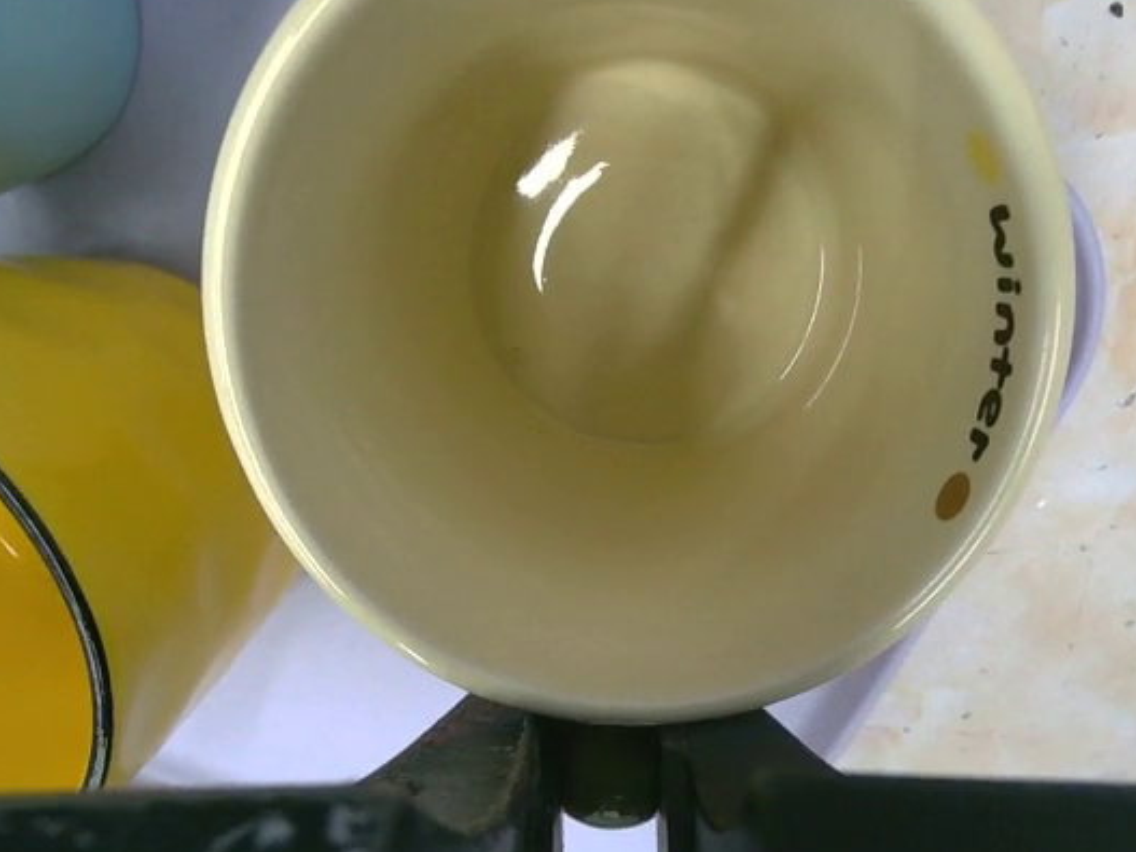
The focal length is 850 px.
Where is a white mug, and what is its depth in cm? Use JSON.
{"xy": [636, 313], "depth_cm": 14.6}
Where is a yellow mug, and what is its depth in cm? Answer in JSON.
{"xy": [119, 557], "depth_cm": 10.5}
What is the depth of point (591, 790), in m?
0.102
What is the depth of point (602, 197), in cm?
14.0
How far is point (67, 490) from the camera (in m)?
0.100
